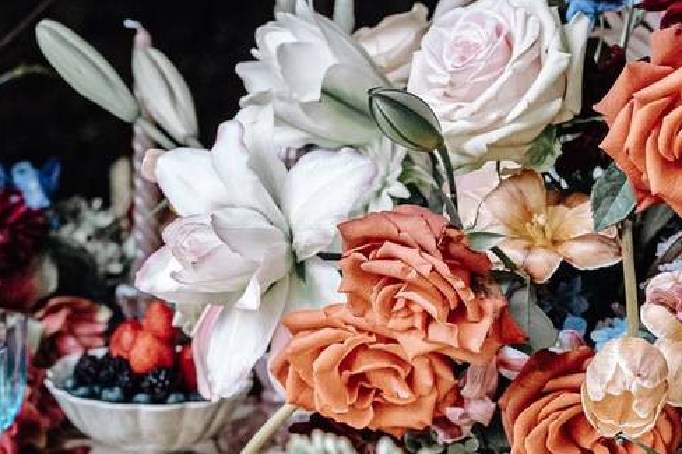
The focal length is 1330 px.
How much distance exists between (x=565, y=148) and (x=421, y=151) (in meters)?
0.11

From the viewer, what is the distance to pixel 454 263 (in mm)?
723

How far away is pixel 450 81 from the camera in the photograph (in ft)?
2.64

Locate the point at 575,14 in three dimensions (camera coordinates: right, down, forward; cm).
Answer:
(15, -14, 86)

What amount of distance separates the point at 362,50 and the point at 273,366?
0.21 m

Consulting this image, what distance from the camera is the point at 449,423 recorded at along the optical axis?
818 mm

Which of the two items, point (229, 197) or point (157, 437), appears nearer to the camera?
point (229, 197)

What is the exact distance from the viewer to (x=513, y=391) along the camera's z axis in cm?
78

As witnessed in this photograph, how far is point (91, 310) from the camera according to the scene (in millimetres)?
1348

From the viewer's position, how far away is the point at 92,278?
1415mm

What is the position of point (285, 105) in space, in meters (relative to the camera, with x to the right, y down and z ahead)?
(-0.03, -0.08, 0.85)

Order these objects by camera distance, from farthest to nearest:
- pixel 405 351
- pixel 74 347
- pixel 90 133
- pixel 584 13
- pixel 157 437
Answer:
1. pixel 90 133
2. pixel 74 347
3. pixel 157 437
4. pixel 584 13
5. pixel 405 351

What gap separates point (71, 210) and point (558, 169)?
2.59 feet

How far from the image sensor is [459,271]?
2.36 feet

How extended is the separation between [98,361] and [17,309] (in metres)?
0.26

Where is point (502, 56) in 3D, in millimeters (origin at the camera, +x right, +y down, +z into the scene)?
(97, -102, 793)

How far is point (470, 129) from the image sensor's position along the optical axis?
794 mm

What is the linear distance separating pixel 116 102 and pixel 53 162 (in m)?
0.52

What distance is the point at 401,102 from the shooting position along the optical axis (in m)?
0.74

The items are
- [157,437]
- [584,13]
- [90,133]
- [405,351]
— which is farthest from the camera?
[90,133]

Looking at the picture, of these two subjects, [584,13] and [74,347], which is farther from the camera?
[74,347]

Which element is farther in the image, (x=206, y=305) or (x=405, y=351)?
(x=206, y=305)

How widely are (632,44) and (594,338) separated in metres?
0.25
